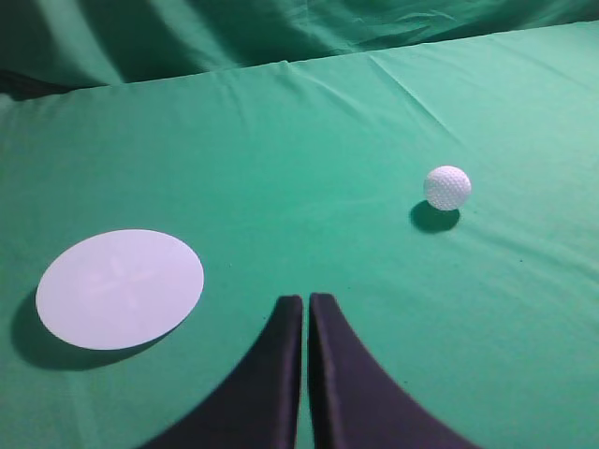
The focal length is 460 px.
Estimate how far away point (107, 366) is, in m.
0.30
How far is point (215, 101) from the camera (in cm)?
60.3
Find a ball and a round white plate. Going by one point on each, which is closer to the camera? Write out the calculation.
Ball: at (447, 187), depth ≈ 39.4 cm
Round white plate: at (122, 287), depth ≈ 34.9 cm
Comparison: 34.9 < 39.4
Answer: round white plate
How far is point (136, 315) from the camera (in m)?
0.33
